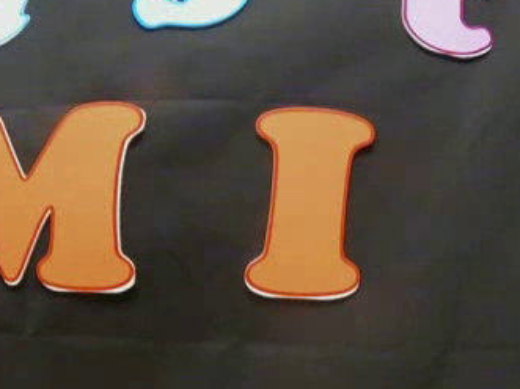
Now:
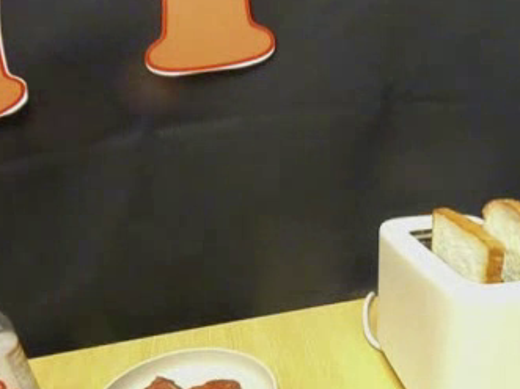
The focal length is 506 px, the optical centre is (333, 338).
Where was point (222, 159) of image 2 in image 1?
[298, 378]
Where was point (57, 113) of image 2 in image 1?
[157, 304]
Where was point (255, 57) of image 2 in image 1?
[340, 291]
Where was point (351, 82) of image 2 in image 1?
[421, 323]
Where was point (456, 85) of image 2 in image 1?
[510, 330]
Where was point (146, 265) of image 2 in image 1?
out of view
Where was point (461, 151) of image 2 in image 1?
out of view
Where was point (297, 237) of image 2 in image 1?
out of view
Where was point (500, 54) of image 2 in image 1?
out of view
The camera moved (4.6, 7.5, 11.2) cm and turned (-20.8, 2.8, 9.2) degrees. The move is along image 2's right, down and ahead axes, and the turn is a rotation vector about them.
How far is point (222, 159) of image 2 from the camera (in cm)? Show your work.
Match in image 1: (298, 378)
Lens distortion: too large to triangulate
Depth by eye ≈ 61.6 cm
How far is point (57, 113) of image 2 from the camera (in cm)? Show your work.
Match in image 1: (157, 304)
Lens distortion: too large to triangulate
Depth by eye ≈ 51.9 cm
